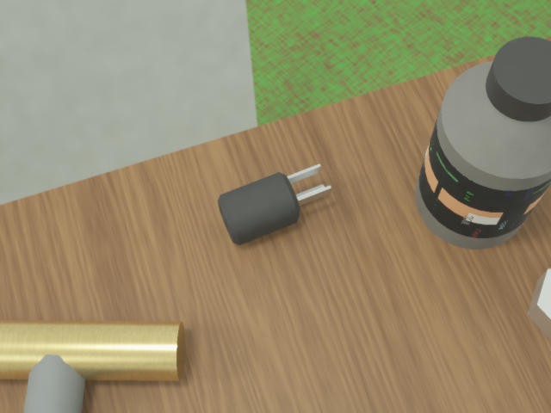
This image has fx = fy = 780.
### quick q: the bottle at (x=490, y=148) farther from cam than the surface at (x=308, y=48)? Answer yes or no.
No.

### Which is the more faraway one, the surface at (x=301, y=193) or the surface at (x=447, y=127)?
surface at (x=301, y=193)

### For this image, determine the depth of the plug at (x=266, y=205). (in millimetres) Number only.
366

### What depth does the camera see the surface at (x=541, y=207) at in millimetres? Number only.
392

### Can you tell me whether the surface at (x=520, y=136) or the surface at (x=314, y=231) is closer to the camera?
surface at (x=520, y=136)

